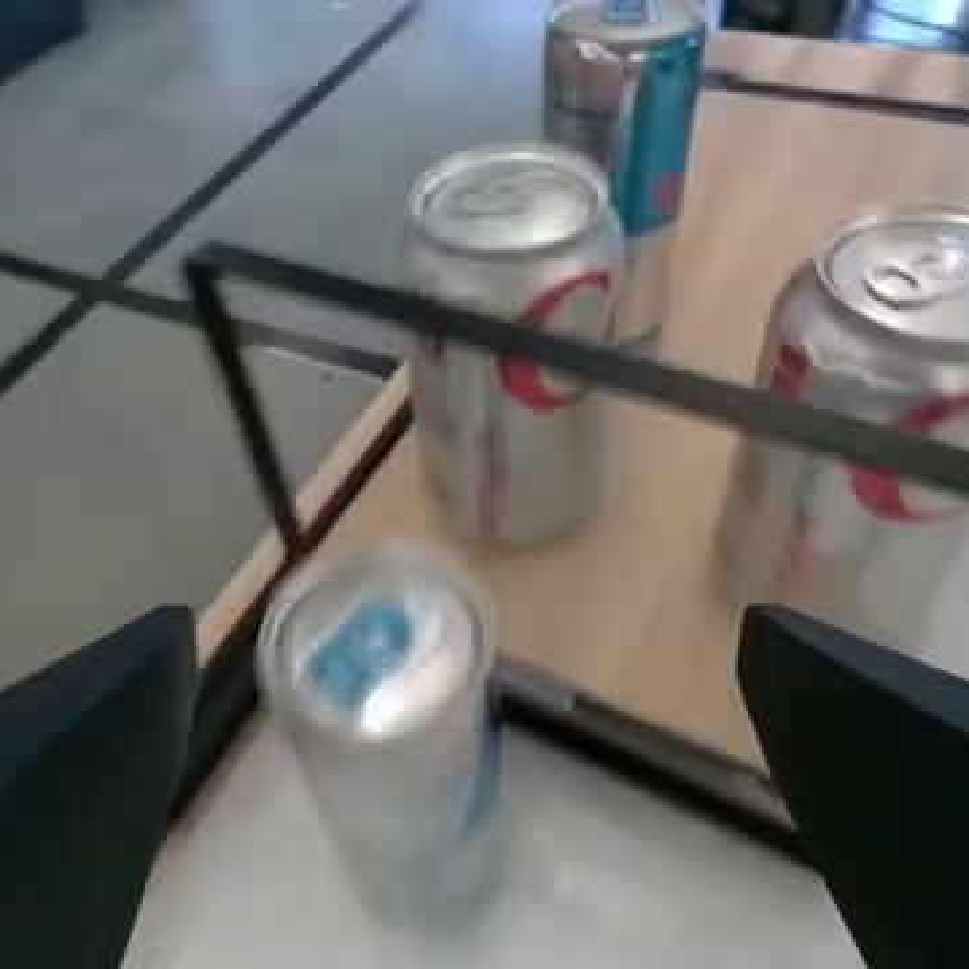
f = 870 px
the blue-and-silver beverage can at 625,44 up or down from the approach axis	up
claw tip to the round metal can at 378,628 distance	86 mm
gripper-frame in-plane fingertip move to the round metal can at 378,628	13 mm to the left, then 39 mm down
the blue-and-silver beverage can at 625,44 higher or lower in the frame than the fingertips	higher
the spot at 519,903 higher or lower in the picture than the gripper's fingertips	lower
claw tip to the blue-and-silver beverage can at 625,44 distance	237 mm
